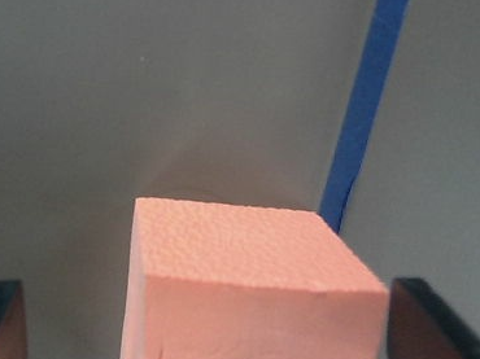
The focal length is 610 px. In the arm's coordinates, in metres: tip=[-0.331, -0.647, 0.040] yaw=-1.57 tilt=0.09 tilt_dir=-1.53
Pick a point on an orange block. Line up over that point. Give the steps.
Orange block: at (256, 312)
Going straight down, the gripper lands at: (204, 295)
Error right in the image ≈ 0.010 m
Error up in the image ≈ 0.003 m
Image right, in the arm's axes = (cos(yaw), sin(yaw)) = (cos(-1.57), sin(-1.57)) = (0.001, -1.000)
Image up, in the arm's axes = (-sin(yaw), cos(yaw)) = (1.000, 0.001)
Move = error right × image right + error up × image up = 0.010 × (0.001, -1.000) + 0.003 × (1.000, 0.001) = (0.003, -0.010) m
Goal = tip + move = (-0.331, -0.647) + (0.003, -0.010) = (-0.328, -0.657) m
Length of the move = √(0.003² + (-0.010)²) = 0.010 m
Already lined up (within 0.02 m)? 0.010 < 0.02, so yes
